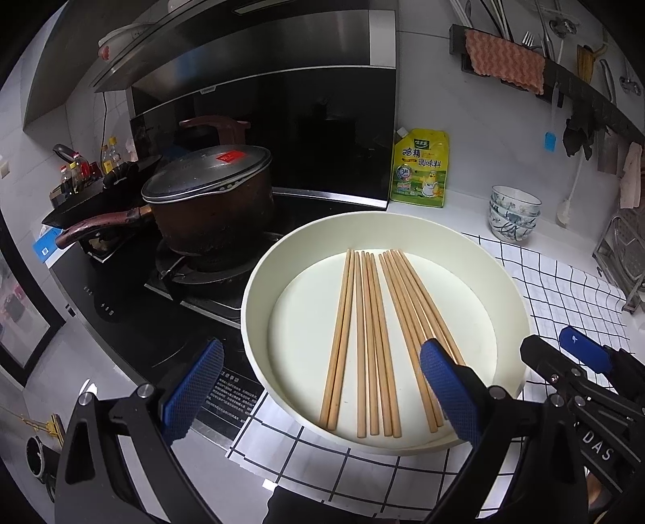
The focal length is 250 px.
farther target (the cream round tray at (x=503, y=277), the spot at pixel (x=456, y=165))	The spot at pixel (x=456, y=165)
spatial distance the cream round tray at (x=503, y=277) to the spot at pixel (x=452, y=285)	8 centimeters
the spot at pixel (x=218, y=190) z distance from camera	25 centimeters
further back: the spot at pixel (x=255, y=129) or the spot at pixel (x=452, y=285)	The spot at pixel (x=255, y=129)
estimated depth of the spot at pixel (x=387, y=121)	40 centimeters
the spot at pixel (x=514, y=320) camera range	20 centimeters
